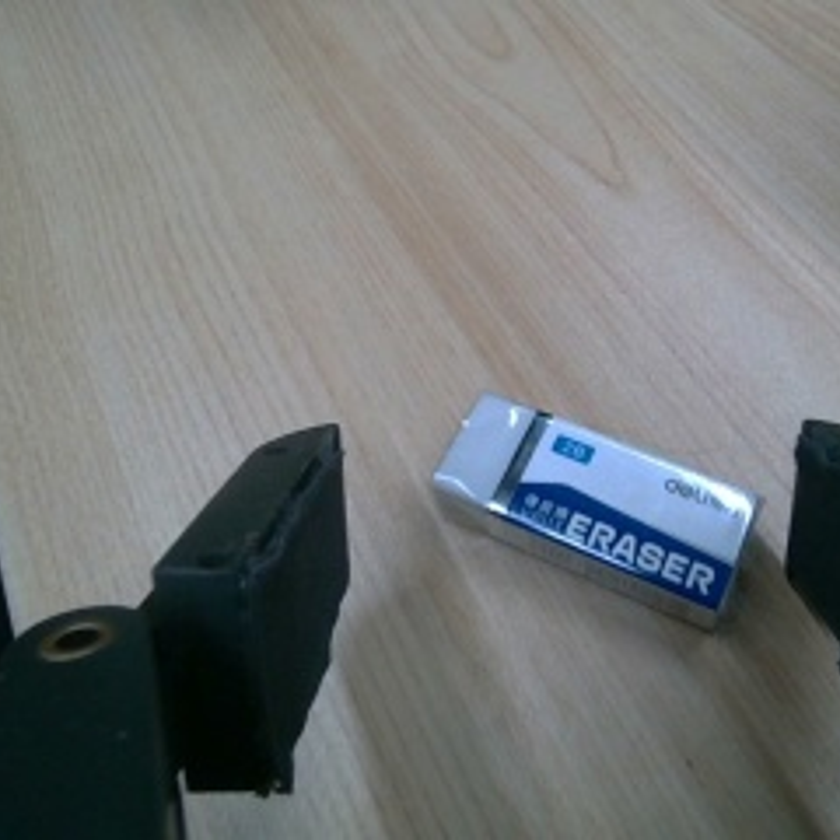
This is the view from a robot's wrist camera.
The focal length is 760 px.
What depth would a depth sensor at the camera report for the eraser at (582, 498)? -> about 0.103 metres
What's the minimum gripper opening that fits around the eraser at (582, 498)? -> about 0.019 metres
